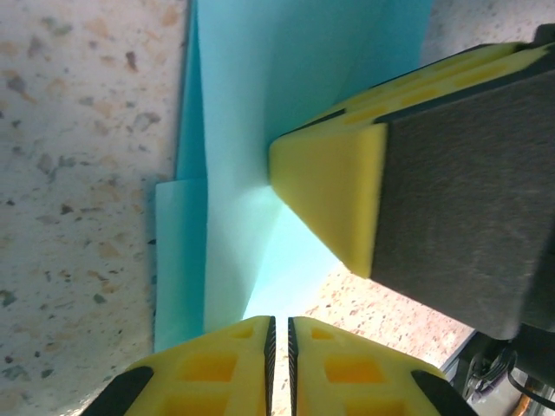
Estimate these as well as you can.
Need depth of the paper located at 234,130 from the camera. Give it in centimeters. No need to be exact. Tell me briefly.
Looking through the camera, the paper located at 234,130 is about 9 centimeters away.
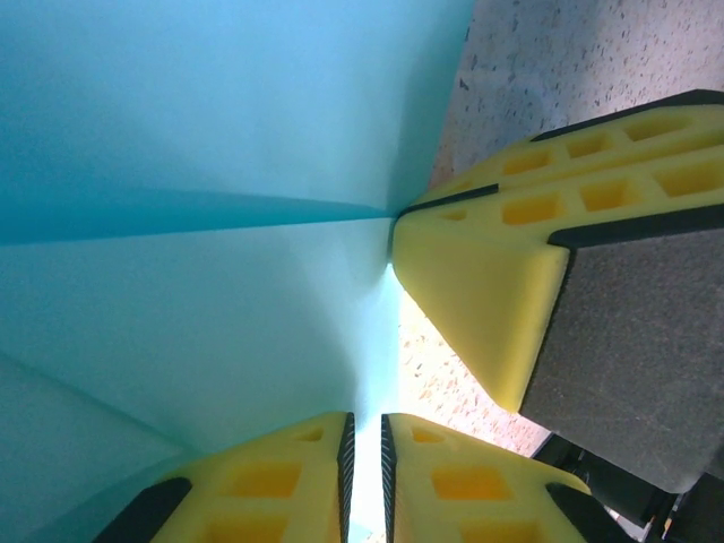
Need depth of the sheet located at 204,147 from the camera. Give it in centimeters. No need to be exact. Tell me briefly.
Looking through the camera, the sheet located at 204,147 is about 6 centimeters away.
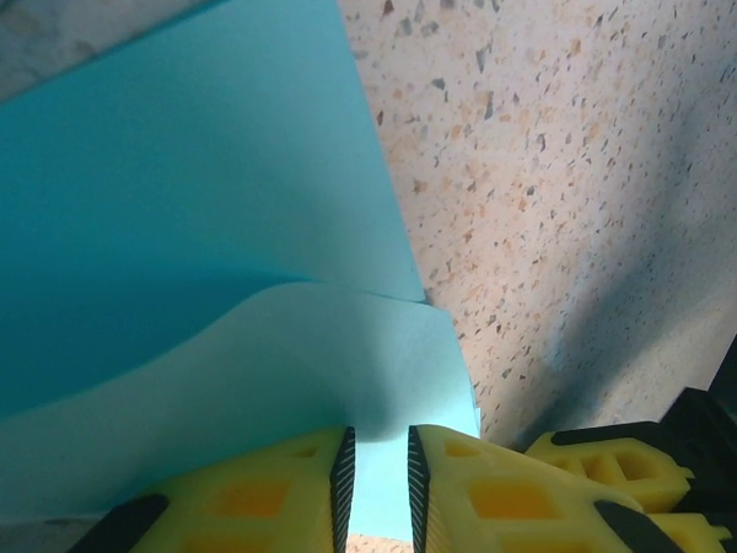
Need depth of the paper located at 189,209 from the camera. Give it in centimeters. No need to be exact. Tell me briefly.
Looking through the camera, the paper located at 189,209 is about 6 centimeters away.
